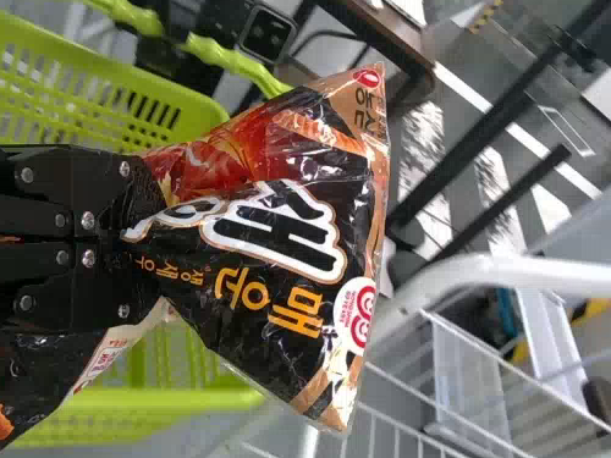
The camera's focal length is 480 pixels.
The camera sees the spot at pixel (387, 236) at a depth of 2.33 m.
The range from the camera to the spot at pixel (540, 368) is 1.42 m.
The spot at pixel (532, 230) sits 3.56 m from the camera.
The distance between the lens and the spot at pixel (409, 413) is 1.74 m.
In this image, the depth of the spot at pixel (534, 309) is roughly 1.67 m.
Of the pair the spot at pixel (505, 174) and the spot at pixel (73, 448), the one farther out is the spot at pixel (505, 174).
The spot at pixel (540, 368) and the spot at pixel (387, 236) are 1.04 m apart.
